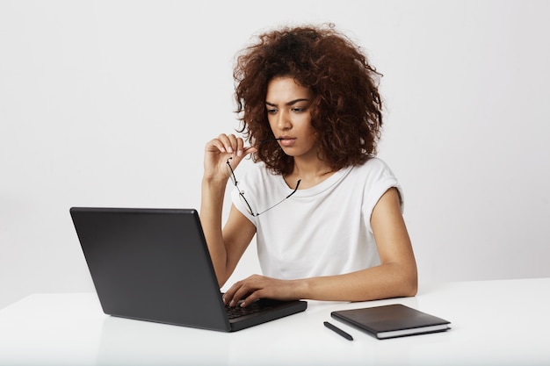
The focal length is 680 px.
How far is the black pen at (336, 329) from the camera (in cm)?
127.3
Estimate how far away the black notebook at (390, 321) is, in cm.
129.4
